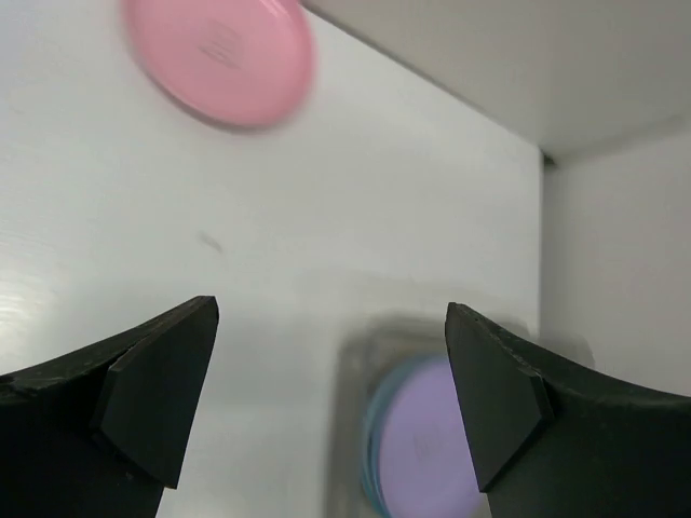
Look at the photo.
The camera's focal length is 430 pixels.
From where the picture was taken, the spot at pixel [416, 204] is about 57.0 centimeters away.
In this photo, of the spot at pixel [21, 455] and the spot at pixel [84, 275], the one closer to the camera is the spot at pixel [21, 455].
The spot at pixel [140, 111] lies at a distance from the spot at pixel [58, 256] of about 14.9 centimeters.
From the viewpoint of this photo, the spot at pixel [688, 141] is 62.8 centimeters away.
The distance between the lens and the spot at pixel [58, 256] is 34.1 centimeters.
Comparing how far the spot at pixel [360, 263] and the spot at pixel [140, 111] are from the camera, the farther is the spot at pixel [360, 263].
